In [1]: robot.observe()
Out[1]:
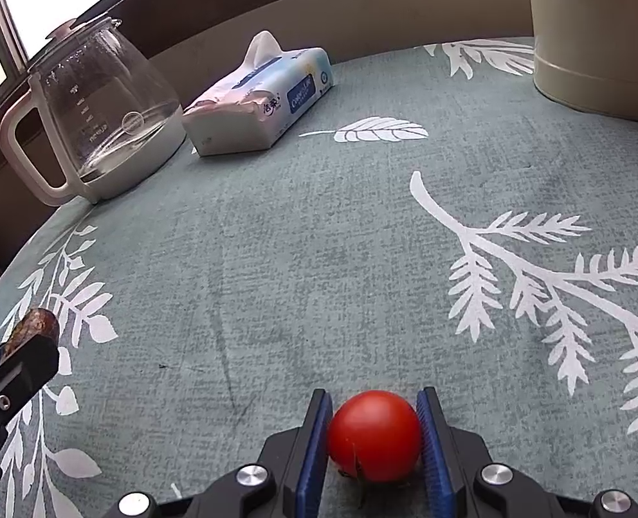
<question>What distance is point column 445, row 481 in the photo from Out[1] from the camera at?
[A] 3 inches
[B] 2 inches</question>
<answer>A</answer>
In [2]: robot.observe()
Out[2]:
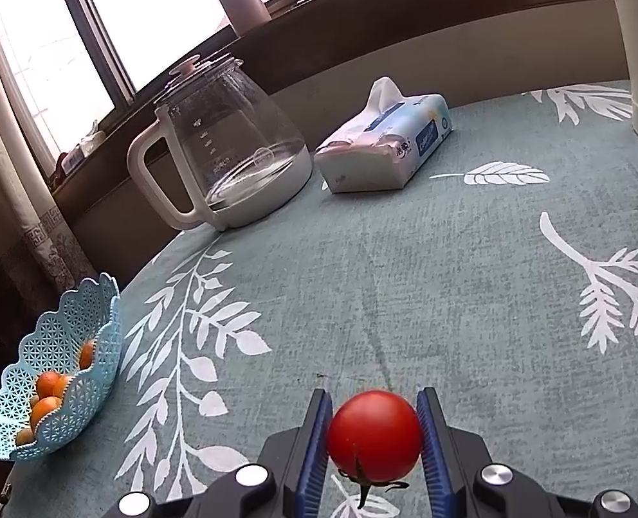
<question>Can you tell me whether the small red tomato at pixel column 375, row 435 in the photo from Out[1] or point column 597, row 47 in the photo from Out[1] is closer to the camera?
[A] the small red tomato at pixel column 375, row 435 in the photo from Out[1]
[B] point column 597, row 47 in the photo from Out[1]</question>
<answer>A</answer>
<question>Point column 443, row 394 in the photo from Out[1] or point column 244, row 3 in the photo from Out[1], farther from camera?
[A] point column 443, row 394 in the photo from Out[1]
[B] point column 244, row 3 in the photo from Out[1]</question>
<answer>B</answer>
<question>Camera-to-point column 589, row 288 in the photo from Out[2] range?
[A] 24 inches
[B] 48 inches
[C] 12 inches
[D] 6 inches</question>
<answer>D</answer>
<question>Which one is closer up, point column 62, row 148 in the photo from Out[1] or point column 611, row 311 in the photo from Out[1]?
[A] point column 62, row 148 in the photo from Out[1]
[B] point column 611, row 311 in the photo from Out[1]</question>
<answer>B</answer>
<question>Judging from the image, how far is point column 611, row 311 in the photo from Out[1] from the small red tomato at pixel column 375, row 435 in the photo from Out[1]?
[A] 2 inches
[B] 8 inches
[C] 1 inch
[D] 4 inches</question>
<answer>D</answer>
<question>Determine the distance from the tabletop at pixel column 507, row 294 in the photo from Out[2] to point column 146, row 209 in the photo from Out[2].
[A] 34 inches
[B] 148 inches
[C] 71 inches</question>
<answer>A</answer>
